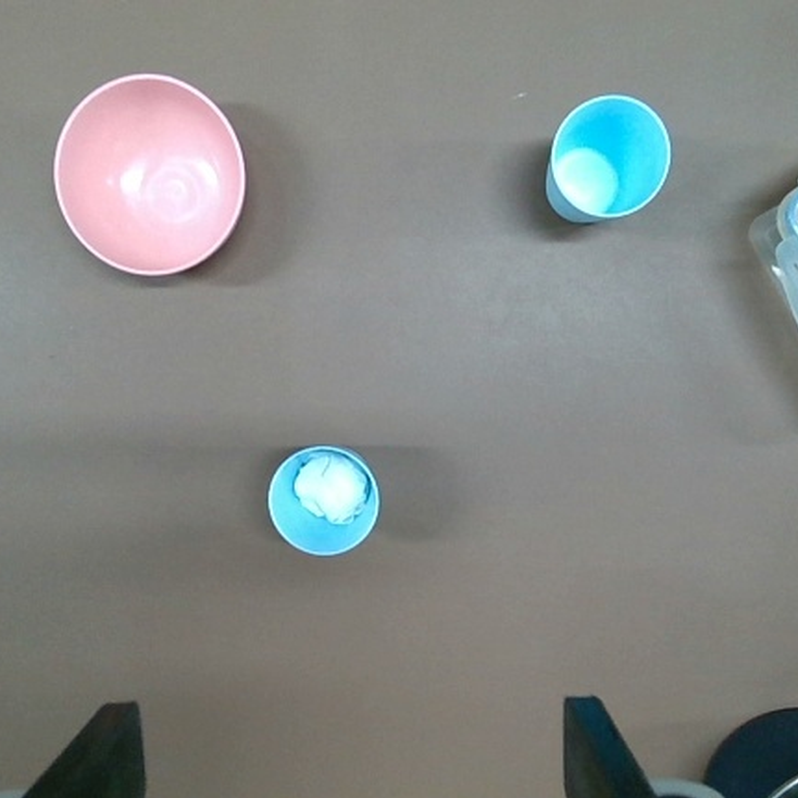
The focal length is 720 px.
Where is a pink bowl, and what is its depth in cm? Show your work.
Location: (149, 167)
Edges: (61, 209), (235, 140)
Size in the image = √((235 - 61)² + (209 - 140)²) = 187 px
Physical size ≈ 13.3 cm
Distance from the camera = focal length × physical size / size in the image = 720 × 13.3 / 187 = 51.2 cm
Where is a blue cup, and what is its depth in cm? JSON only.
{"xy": [610, 152], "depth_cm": 52.0}
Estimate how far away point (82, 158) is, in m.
0.508
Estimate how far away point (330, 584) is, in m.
0.588
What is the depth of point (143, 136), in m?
0.523
